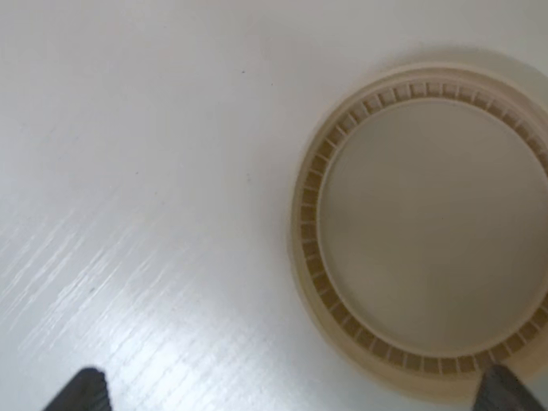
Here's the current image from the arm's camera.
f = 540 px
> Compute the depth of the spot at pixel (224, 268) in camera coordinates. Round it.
17 cm.
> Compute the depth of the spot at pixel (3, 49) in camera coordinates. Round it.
18 cm.
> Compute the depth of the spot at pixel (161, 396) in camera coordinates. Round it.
17 cm.
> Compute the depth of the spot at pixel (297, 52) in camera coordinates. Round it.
17 cm.
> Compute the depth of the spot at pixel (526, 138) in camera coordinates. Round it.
15 cm.
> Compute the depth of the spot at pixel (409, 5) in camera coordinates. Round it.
16 cm.
